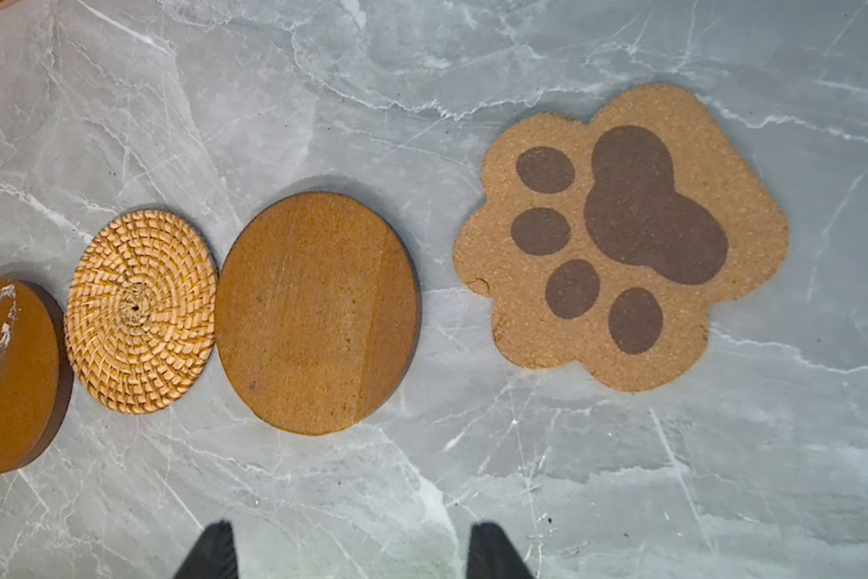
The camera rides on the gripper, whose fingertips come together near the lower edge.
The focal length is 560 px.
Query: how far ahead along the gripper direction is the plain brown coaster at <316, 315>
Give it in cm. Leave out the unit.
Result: 16.6
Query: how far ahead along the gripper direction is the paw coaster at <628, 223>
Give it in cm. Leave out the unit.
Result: 15.1
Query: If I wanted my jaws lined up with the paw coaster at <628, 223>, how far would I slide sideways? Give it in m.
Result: 0.109 to the right
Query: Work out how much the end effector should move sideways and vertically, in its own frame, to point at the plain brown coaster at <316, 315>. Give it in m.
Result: 0.025 to the left, then 0.066 down
